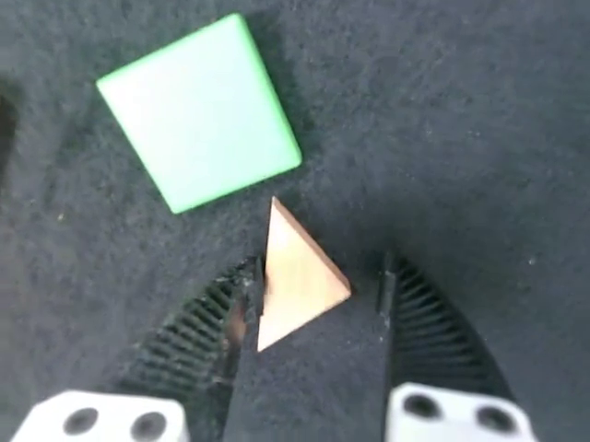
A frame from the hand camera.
Looking through the camera, the spot at pixel (236, 201) is about 115 millimetres away.
The straight-line distance between the spot at pixel (100, 345) and the spot at pixel (387, 91) is 117 millimetres.
The real-world distance between the spot at pixel (236, 201) and the spot at pixel (549, 192) is approximately 85 millimetres.
Checking the spot at pixel (317, 377) against the spot at pixel (455, 161), the one with less depth is the spot at pixel (455, 161).
From the lens, the spot at pixel (471, 109) is about 104 millimetres away.
